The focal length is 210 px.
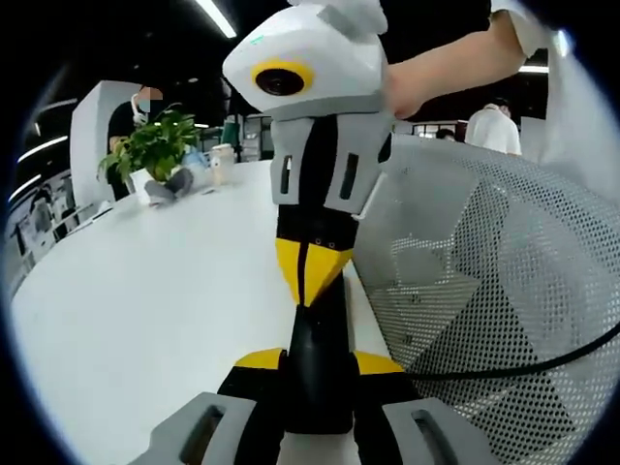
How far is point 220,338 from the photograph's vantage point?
0.445 feet

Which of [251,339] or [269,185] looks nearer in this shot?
[251,339]

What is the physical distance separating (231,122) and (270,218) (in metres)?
1.622

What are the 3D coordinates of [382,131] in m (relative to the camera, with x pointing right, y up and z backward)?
(0.032, 0.063, -0.090)

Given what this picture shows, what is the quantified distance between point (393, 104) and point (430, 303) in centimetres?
15.0

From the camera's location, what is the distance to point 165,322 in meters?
0.139

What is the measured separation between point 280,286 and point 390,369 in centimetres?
13.3

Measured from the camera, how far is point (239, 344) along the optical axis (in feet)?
0.438

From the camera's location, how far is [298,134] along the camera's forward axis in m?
0.110

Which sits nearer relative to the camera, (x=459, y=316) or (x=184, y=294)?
(x=459, y=316)

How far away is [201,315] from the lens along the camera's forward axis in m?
0.153

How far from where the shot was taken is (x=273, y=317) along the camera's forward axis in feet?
0.524

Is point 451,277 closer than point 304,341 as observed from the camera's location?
No

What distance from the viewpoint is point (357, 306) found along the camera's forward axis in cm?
16.9

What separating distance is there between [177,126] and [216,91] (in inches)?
49.44

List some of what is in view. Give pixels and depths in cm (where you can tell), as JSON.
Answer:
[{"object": "mesh chair", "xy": [484, 291]}, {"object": "black remote control", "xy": [320, 334], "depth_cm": 12.3}, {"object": "white bench", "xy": [145, 291]}]

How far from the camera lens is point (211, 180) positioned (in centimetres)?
56.3

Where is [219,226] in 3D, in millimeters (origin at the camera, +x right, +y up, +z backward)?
(-175, 44, -321)
